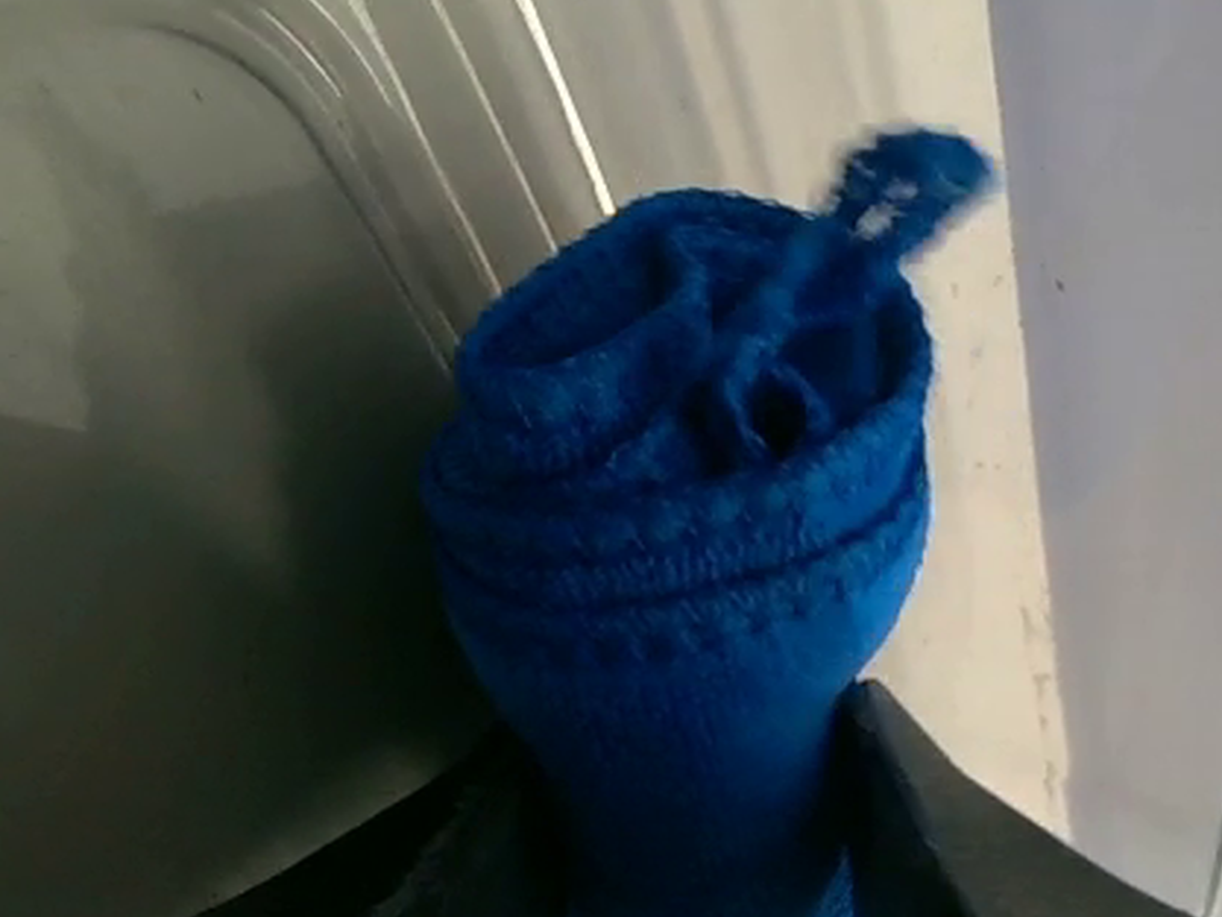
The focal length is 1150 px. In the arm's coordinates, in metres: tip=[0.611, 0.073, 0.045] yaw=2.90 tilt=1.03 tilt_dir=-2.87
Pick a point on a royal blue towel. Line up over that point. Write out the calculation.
Royal blue towel: pixel (678, 484)
Going straight down, the gripper lands at: (548, 631)
Error right in the picture ≈ -0.032 m (measured in the arm's xy plane; from this camera angle, the point appears right of the landing spot)
Error up in the picture ≈ 0.045 m
Picture right, in the arm's axes = (cos(yaw), sin(yaw)) = (cos(2.90), sin(2.90)) = (-0.971, 0.239)
Picture up, in the arm's axes = (-sin(yaw), cos(yaw)) = (-0.239, -0.971)
Move = error right × picture right + error up × picture up = -0.032 × (-0.971, 0.239) + 0.045 × (-0.239, -0.971) = (0.020, -0.051) m
Goal = tip + move = (0.611, 0.073) + (0.020, -0.051) = (0.631, 0.022) m
Length of the move = √(0.020² + (-0.051)²) = 0.055 m
Lined up already (within 0.02 m)? 0.055 ≥ 0.02, so no
